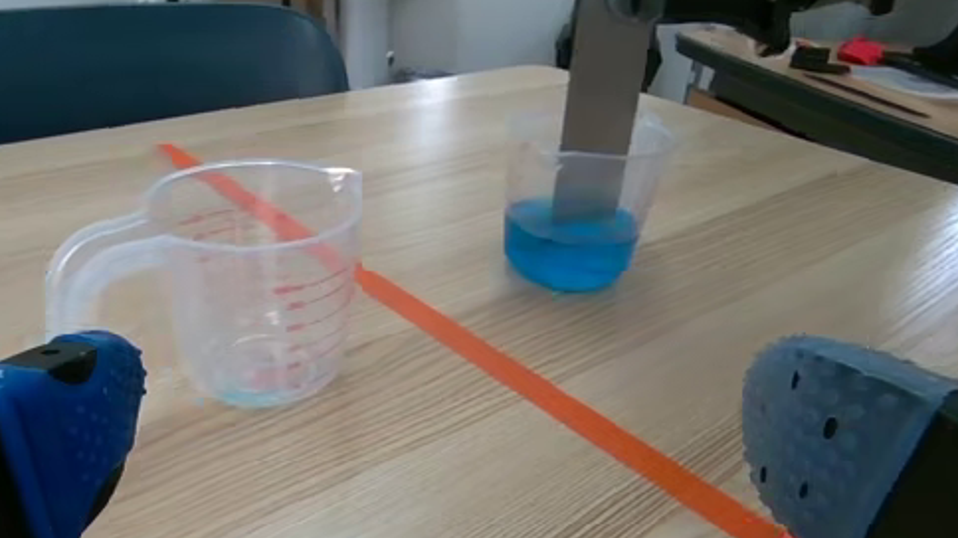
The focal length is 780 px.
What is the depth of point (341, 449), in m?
0.329
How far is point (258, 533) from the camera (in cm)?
28.7
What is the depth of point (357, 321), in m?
0.419
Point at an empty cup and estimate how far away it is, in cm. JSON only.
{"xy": [254, 277], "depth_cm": 29.2}
